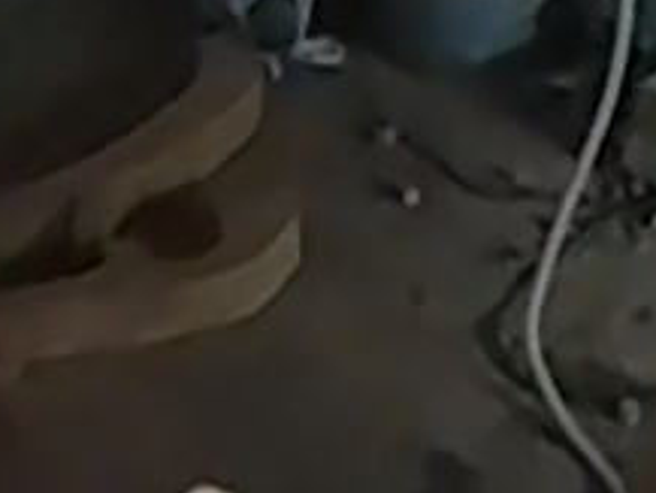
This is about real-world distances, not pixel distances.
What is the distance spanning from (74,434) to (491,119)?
17.37 inches

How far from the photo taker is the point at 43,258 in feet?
5.059

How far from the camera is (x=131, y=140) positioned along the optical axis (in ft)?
5.392

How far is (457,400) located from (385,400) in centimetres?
5.2

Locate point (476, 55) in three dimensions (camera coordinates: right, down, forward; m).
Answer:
(0.117, -0.151, 1.726)

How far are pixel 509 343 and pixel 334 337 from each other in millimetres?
126

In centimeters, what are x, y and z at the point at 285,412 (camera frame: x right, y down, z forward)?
(-3.1, 11.9, 156.8)

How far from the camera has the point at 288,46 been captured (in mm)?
1735

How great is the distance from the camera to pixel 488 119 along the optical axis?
67.31 inches

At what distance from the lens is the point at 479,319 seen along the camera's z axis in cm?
161.7

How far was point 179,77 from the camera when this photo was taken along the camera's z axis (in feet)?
5.628

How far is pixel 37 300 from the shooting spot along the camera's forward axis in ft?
4.973

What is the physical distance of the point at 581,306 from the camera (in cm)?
161.2

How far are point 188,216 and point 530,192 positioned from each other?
0.281 meters

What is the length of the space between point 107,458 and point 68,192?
0.712 feet

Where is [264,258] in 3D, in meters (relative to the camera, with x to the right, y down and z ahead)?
(-0.046, 0.009, 1.571)

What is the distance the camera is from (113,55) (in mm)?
1716
